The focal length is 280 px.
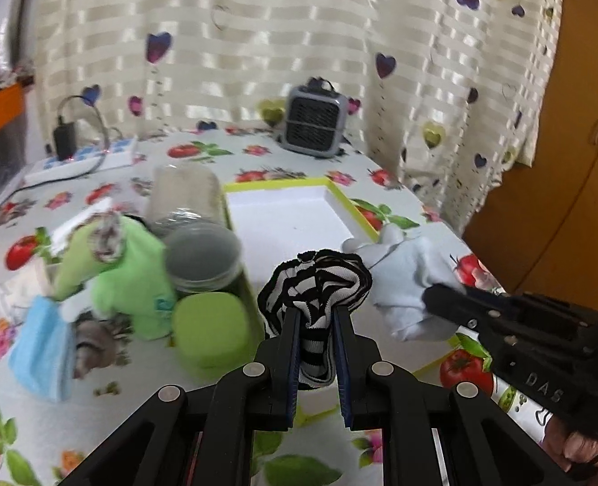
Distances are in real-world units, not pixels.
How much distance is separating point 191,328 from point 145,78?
533 millimetres

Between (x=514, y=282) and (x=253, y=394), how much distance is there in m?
1.098

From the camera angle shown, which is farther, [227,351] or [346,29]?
[346,29]

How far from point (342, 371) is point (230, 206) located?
30.4 centimetres

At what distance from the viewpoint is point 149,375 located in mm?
179

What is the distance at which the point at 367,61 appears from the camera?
555mm

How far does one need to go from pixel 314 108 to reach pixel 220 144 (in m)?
0.204

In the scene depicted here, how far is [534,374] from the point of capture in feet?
0.220

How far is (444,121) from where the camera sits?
638mm

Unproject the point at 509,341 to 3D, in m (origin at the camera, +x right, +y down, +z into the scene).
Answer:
(0.091, 0.043, 0.089)

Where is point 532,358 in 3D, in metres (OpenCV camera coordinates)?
(0.089, 0.045, 0.070)

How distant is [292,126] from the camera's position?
0.499 m

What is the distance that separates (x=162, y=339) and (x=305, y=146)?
17.01 inches

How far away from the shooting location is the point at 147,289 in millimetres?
197

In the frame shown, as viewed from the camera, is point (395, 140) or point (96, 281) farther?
point (395, 140)

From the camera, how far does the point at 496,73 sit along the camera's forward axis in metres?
0.561

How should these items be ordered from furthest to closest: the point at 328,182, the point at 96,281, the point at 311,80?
the point at 311,80 → the point at 328,182 → the point at 96,281

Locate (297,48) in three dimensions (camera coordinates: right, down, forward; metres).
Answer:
(-0.008, -0.422, 0.494)

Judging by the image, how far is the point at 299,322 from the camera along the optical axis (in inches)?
4.22

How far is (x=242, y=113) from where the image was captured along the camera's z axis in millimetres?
571

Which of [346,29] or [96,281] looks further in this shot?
[346,29]

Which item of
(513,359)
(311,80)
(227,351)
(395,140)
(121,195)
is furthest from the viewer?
(395,140)

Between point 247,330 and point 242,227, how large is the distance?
180mm
